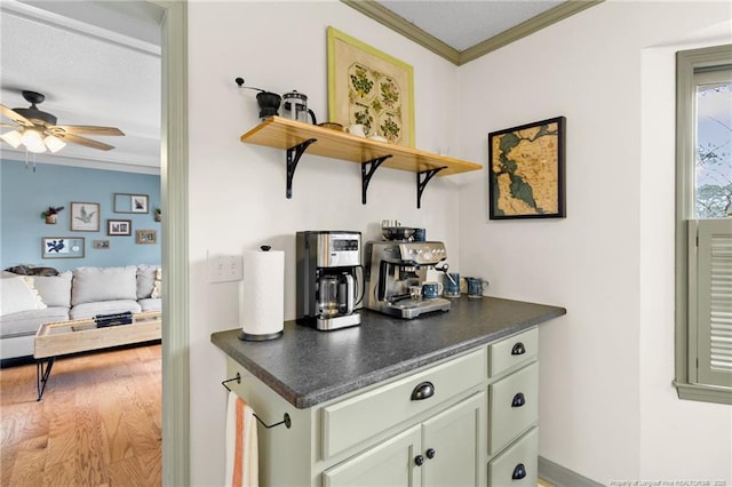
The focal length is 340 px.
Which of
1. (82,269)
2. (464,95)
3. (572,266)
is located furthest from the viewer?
(82,269)

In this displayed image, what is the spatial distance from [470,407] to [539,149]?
54.4 inches

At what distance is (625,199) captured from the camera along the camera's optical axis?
1.58 metres

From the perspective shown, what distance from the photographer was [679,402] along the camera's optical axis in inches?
60.4

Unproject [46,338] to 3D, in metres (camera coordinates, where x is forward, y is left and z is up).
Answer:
(2.77, 2.60, -0.78)

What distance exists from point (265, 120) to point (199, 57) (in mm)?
404

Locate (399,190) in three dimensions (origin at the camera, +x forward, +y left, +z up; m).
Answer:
(1.95, -0.19, 0.30)

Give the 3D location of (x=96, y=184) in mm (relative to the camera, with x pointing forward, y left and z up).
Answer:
(5023, 3970, 868)

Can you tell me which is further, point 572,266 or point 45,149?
point 45,149

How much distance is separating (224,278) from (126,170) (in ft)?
17.1

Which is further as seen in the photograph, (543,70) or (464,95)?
(464,95)

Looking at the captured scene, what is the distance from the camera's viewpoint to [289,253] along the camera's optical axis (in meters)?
1.50

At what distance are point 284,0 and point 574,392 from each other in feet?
7.65

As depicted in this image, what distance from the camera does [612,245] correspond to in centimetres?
162

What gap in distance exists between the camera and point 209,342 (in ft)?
4.19

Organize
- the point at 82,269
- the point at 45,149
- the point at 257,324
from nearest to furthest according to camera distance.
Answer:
the point at 257,324
the point at 45,149
the point at 82,269

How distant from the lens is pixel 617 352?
1.61m

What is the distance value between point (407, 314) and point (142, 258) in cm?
541

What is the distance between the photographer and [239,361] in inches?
42.1

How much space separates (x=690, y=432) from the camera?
1.52 meters

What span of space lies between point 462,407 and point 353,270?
672mm

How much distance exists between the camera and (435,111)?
2145 mm

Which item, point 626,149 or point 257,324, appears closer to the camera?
point 257,324
